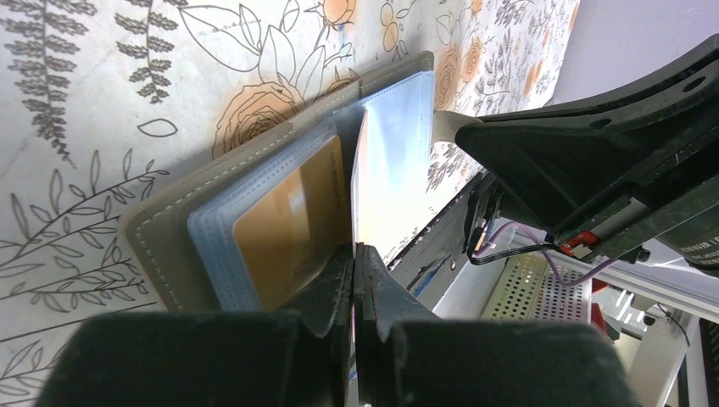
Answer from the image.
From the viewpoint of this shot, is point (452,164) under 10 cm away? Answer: No
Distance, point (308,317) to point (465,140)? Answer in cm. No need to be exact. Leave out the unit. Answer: 17
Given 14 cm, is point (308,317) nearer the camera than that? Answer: Yes
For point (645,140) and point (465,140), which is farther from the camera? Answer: point (465,140)
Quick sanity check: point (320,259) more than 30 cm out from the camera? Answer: No
